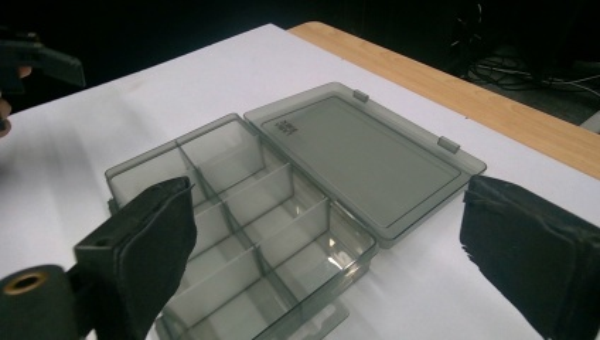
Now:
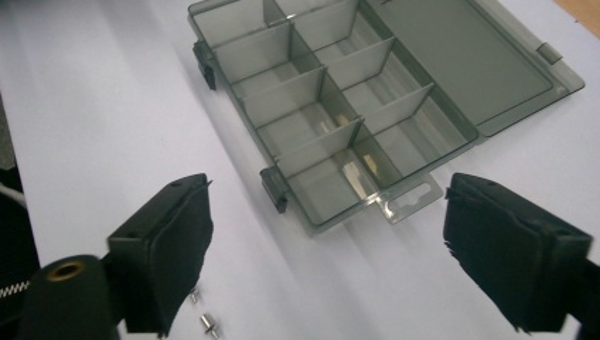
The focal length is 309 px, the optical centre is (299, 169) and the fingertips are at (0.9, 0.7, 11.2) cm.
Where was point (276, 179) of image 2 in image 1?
[176, 331]
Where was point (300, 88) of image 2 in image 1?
[211, 224]
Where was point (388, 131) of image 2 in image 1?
[306, 249]
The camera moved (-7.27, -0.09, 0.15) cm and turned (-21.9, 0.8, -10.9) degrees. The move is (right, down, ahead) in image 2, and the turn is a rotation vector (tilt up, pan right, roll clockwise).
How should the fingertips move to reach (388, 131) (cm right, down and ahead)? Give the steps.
Match in image 1: (306, 249)
Lens distortion: small
Corrected for the turn = (306, 249) rotated by (21.9, -0.8, 10.9) degrees = (298, 129)
Shift in x = 298 - 388 = -90 px
Pixels from centre = 298 - 299 = -1 px
Depth = (focal length · move right - pixels from centre · move ahead) / shift = (309 · (-7.27) - (-1) · 0.15) / (-90) = (-2246.43 - (-0.15)) / (-90) = -2246.28 / (-90) = 25.0 cm
Right of the camera = (x - centre x) · depth / focal length = (388 - 299) · 25.0 / 309 = 7.2 cm
Down from the camera = (y - centre y) · depth / focal length = (131 - 169) · 25.0 / 309 = -3.1 cm
Offset = (right, down, depth) - fingertips = (7.2, -3.1, 25.0) - (0.9, 0.7, 11.2) = (6.3, -3.8, 13.8) cm
Between the fingers? no
